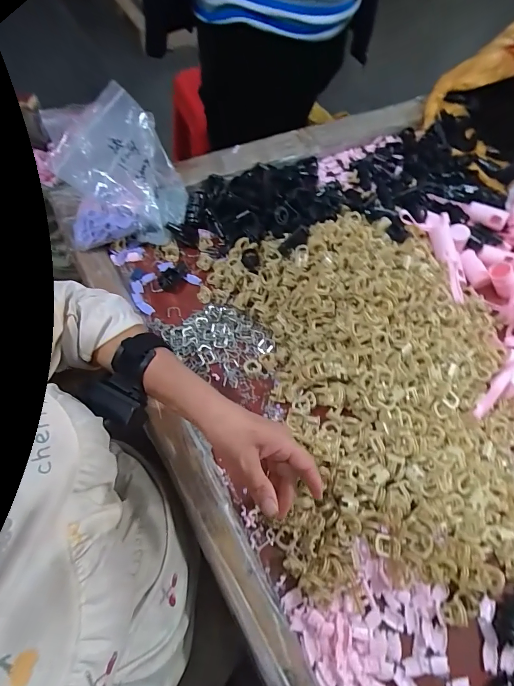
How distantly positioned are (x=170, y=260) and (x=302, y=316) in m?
0.243

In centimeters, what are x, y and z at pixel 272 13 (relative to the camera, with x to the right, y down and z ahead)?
(2.8, -60.8, 69.1)

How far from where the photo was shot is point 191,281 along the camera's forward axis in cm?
59.8

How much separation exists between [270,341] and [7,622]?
0.413 meters

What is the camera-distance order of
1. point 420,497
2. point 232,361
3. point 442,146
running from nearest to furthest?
point 420,497 → point 232,361 → point 442,146

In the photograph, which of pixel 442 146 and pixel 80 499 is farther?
pixel 442 146

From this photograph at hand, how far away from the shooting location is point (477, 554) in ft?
1.377

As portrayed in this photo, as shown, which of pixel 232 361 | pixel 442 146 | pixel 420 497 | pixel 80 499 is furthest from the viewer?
pixel 442 146

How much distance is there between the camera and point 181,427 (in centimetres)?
46.5

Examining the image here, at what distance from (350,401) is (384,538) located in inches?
6.31

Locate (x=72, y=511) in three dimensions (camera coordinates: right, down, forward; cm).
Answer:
(-12.8, 11.7, 26.0)

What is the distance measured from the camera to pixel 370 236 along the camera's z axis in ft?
1.807

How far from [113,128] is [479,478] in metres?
0.695

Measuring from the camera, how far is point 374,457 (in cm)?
45.9

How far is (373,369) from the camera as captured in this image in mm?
494

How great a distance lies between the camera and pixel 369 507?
0.436m

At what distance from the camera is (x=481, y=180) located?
74.5 cm

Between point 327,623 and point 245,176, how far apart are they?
0.638 metres

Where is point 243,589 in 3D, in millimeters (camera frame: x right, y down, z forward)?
(-14, 257, 390)

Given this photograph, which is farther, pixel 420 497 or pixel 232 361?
pixel 232 361

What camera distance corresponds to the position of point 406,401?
481 millimetres

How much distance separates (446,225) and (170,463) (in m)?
0.564

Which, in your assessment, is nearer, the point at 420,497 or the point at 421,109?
the point at 420,497
